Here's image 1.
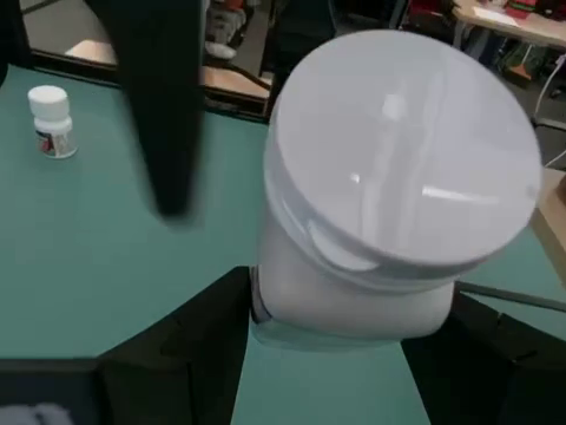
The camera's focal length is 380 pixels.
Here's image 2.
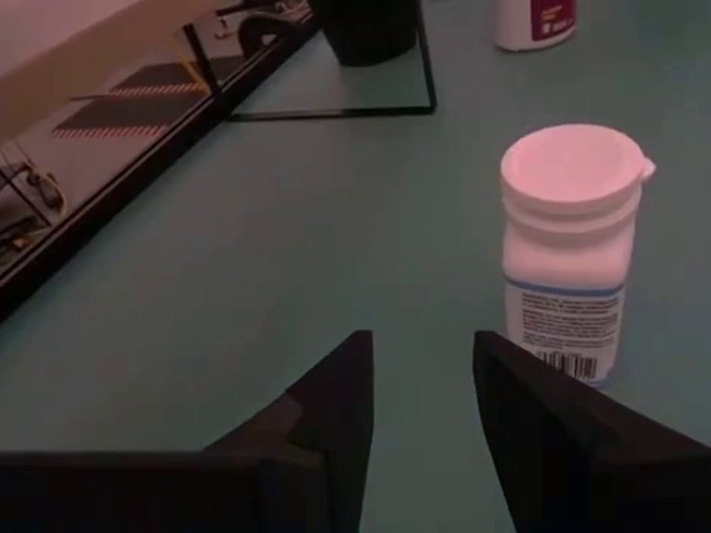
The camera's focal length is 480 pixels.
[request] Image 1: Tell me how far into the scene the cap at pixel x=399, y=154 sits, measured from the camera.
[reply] The camera is 2.0 inches from the cap at pixel x=399, y=154.
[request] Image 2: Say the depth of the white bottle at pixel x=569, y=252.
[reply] The camera is 5.2 inches from the white bottle at pixel x=569, y=252.
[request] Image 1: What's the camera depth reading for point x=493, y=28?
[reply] Close to 78.6 inches.
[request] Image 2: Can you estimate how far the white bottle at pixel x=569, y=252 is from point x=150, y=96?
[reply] The distance is about 139.0 inches.
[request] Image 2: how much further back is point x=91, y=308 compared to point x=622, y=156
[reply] 6.4 inches behind.
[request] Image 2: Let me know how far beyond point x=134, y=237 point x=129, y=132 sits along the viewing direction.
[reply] By about 96.7 inches.
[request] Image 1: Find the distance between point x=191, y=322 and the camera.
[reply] Depth: 2.7 inches.
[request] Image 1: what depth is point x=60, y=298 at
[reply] Its depth is about 11.2 inches.
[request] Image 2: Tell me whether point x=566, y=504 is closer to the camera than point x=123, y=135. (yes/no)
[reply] yes
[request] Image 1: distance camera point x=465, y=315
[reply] It's about 2.8 inches away.
